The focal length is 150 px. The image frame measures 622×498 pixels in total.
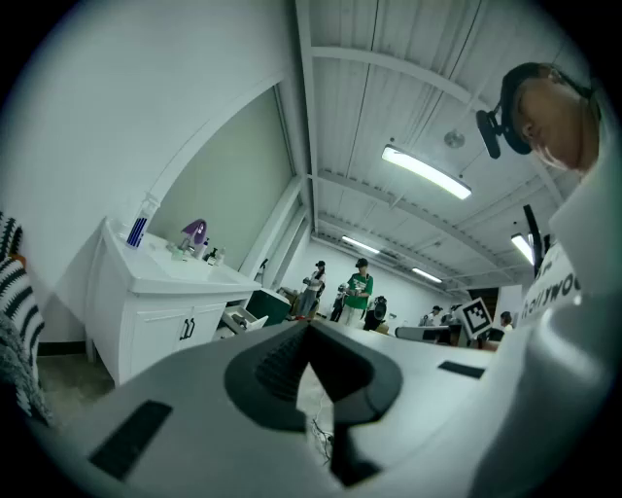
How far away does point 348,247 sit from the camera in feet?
14.444

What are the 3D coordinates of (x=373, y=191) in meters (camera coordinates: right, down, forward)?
(1.083, -0.970, 2.290)

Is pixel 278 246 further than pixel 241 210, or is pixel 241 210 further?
pixel 278 246

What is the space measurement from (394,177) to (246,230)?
88.97 inches

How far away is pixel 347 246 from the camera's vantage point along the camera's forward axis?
4.408 m

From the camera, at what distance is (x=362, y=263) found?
8.754ft

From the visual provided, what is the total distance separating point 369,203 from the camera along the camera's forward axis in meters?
2.747

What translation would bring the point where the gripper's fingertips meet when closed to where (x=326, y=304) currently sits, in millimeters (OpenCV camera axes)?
(478, 1670, 4146)

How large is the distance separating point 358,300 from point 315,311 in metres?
1.128

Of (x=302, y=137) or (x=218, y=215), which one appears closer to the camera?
(x=218, y=215)

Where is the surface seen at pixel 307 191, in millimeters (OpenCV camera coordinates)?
(-48, -1157, 2859)

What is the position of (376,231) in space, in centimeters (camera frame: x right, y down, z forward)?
(171.8, -44.1, 357.9)

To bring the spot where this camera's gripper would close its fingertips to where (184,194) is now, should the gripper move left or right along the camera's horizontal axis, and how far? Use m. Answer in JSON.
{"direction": "left", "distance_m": 0.914}

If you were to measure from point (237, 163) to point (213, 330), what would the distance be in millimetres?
1381

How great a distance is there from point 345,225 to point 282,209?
209.5 centimetres

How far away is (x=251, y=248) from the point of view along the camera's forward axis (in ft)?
6.897

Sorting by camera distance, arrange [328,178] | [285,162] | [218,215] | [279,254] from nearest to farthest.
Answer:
[218,215]
[285,162]
[328,178]
[279,254]

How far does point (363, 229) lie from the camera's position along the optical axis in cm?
376.2

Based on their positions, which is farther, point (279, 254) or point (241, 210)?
point (279, 254)

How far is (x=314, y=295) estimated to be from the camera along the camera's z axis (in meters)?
3.183

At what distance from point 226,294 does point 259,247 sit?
4.462 ft

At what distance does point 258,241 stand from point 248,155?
121.4 centimetres

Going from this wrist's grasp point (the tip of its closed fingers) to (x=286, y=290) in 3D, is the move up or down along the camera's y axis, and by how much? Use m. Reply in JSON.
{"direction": "down", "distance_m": 1.005}

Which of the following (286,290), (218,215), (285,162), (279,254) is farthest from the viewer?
(286,290)

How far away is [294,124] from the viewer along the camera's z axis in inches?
56.71

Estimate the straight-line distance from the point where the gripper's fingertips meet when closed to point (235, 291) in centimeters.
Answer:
85.5

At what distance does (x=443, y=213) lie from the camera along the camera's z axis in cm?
196.2
